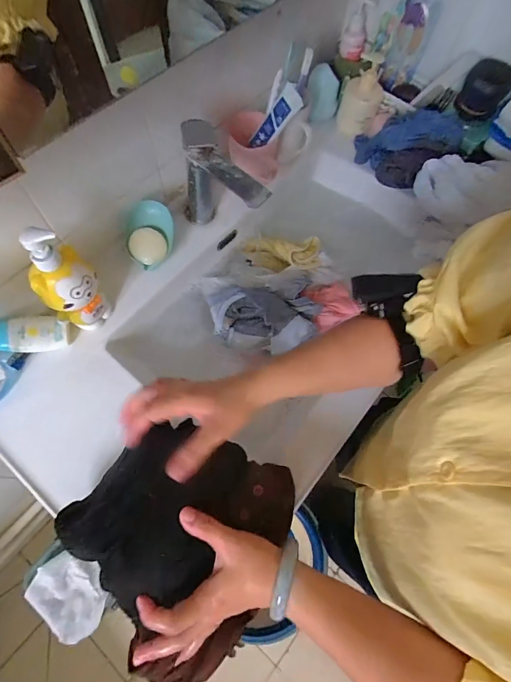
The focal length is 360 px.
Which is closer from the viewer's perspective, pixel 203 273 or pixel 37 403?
pixel 37 403

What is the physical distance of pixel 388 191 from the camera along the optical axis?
2.408 ft

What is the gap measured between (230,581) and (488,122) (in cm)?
83.3

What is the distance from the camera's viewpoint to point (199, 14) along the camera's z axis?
0.703 metres

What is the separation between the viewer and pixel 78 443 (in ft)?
1.635

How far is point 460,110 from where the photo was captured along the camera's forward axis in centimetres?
65.7

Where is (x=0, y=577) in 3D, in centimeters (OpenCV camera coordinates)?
(-76.7, 71.4, 109.3)

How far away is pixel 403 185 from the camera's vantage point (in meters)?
0.719

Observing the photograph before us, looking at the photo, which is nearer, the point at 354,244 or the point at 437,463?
the point at 437,463

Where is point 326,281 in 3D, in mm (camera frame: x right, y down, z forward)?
(136, -113, 692)

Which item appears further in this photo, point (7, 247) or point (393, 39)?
point (393, 39)

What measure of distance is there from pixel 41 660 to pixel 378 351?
1.399 metres

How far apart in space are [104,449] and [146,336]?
197 millimetres

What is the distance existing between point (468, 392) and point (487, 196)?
1.499 feet

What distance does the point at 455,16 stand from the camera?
70.9cm

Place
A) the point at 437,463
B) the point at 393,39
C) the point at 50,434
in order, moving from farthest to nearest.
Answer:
1. the point at 393,39
2. the point at 50,434
3. the point at 437,463

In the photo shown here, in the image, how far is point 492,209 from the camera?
0.578 metres

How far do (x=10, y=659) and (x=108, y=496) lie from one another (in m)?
1.104

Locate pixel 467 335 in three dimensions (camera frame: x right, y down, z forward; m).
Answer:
(0.183, -0.005, 0.313)

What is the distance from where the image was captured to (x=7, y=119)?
0.523 metres

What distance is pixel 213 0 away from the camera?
2.690ft

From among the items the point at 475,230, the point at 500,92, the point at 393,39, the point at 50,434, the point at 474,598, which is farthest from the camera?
the point at 393,39

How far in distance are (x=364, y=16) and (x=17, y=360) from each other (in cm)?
89.1
